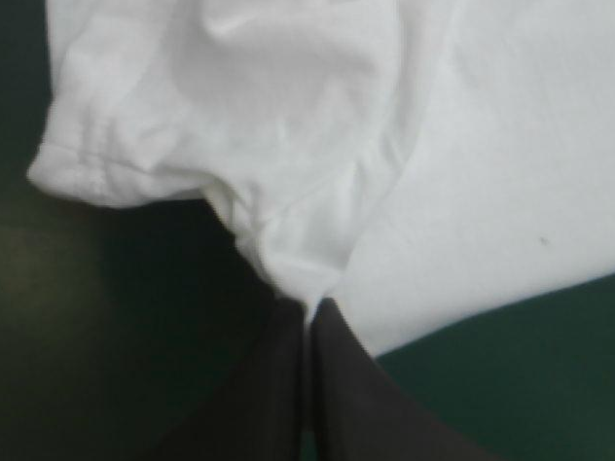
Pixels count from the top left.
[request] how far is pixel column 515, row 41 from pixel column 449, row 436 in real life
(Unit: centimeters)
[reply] 12.5 cm.
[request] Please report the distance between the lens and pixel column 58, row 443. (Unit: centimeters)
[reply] 14.8 cm.
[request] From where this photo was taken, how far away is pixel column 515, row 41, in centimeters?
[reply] 14.6 cm.
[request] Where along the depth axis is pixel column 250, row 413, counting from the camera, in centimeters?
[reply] 7.2 cm.
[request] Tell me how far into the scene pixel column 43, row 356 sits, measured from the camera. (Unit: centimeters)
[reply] 14.2 cm.
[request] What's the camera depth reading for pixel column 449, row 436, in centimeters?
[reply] 6.6 cm.
